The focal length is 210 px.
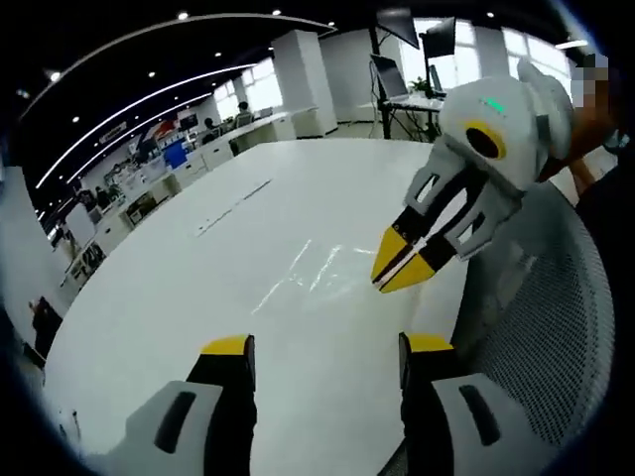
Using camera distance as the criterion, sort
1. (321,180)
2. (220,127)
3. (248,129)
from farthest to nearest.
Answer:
(220,127), (248,129), (321,180)

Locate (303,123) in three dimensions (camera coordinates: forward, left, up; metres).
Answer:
(3.874, 0.420, 2.393)

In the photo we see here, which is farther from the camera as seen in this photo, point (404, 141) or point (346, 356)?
point (404, 141)

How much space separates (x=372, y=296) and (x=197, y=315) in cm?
28.5

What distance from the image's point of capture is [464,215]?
13.1 cm

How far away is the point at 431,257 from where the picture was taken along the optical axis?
0.146 m

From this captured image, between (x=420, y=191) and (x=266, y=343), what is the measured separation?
0.249 meters

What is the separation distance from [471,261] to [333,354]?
0.812 feet

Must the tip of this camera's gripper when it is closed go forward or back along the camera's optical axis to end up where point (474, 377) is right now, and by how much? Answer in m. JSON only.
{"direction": "back", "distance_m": 0.075}

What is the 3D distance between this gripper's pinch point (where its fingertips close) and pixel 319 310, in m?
0.151

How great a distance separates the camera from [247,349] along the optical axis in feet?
0.278

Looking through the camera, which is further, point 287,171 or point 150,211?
point 150,211

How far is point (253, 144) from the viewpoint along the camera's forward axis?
3150 mm

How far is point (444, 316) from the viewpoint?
217 millimetres

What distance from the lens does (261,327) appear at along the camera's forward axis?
0.263 m

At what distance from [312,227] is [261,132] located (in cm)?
320.5

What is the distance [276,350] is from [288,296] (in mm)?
86

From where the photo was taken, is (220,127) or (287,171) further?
(220,127)

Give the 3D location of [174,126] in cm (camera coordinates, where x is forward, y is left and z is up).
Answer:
(481.8, 487.3, 367.8)

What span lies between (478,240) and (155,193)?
4913 mm

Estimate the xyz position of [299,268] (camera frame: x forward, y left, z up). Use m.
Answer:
(0.336, 0.039, -0.047)

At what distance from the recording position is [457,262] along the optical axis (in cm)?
27.0

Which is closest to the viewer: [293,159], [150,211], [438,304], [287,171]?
[438,304]

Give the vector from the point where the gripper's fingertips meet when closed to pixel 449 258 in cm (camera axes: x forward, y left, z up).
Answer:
(1.3, -9.8, 3.6)

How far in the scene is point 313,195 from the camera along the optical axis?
0.508 metres

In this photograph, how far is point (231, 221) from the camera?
50.4 cm

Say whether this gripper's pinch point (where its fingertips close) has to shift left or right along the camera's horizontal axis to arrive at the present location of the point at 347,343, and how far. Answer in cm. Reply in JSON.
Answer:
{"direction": "right", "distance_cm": 3.1}
